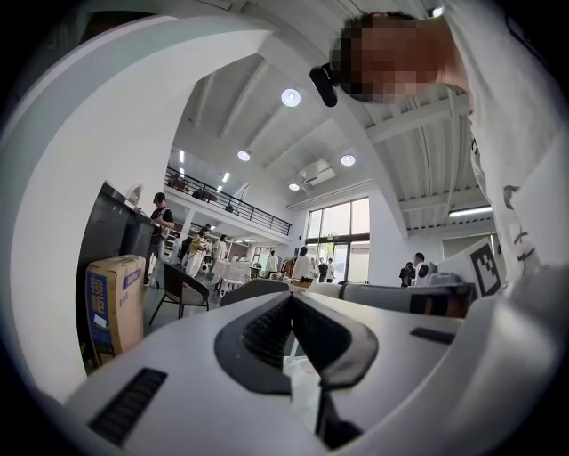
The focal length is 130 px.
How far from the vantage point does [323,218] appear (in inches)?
250.56

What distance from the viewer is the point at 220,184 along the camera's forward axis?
567.5cm

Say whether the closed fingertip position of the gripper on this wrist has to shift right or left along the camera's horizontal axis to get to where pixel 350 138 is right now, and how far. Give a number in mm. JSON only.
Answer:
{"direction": "right", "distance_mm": 683}

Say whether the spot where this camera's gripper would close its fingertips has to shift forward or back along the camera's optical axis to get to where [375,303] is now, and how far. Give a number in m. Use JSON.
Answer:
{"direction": "back", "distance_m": 0.021}

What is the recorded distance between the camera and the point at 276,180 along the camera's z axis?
6771mm

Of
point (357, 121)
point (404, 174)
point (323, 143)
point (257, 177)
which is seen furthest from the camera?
point (257, 177)

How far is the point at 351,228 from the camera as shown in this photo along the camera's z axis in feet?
16.764

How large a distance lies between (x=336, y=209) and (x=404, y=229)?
3.226 metres

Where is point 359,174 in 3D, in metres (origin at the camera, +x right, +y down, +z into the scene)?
(2.852, -2.127, 4.729)

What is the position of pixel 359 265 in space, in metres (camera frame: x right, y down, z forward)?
(2.604, 1.370, 4.414)

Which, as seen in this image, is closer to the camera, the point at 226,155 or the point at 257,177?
the point at 226,155

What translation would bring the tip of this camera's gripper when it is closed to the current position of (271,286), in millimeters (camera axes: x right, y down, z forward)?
(-101, 290, 639)

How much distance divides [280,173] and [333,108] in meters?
5.544

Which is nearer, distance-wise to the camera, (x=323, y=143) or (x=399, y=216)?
(x=399, y=216)

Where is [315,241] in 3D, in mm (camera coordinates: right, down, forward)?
(1311, 656, 6233)

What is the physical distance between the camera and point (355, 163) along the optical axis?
457.6 centimetres

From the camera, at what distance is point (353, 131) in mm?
1138

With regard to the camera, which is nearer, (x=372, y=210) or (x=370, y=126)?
(x=370, y=126)

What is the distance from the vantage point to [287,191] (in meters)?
7.248

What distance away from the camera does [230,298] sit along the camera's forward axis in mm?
653

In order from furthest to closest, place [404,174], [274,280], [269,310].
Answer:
[404,174]
[274,280]
[269,310]

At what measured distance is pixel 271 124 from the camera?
3.830 m

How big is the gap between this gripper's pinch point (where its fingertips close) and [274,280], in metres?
0.704

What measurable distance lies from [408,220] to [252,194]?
614.4 centimetres

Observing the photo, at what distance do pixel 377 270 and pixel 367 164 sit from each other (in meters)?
3.582

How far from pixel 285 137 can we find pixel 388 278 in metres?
5.811

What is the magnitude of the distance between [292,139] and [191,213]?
4.612 m
